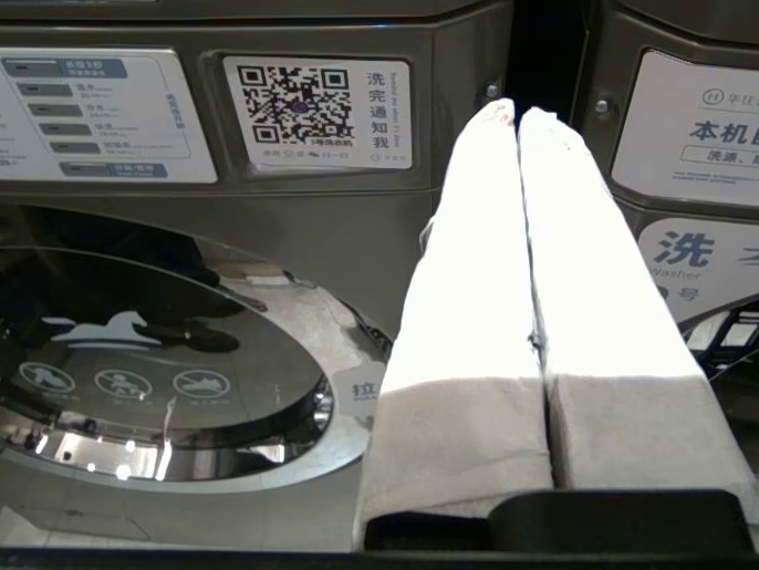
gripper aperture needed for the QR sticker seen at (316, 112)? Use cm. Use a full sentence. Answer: A grasp on the QR sticker seen at (316, 112) requires a jaw opening of about 10.0 centimeters.
